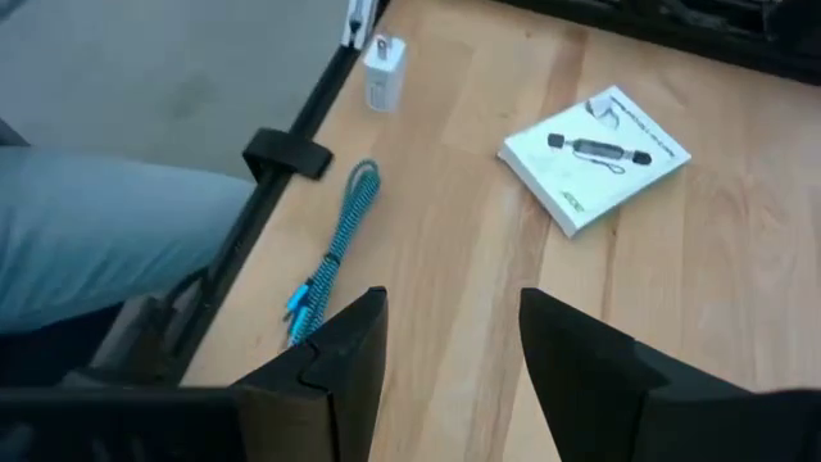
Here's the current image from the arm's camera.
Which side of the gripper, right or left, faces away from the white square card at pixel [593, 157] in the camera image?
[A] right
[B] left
[B]
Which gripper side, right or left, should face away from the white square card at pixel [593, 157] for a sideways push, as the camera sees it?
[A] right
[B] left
[B]
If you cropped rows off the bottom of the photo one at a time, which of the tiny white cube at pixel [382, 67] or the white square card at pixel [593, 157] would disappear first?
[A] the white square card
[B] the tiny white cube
[A]
